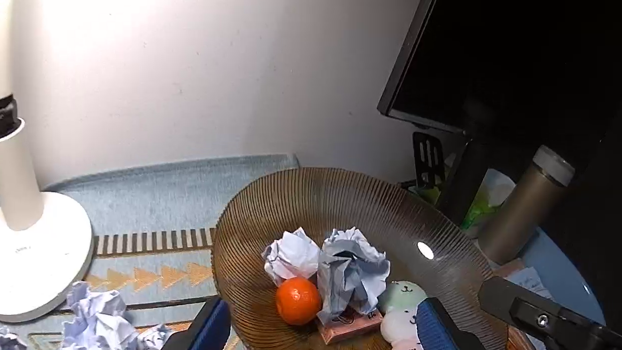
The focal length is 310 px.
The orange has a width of 0.035 m.
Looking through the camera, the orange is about 0.237 m away.
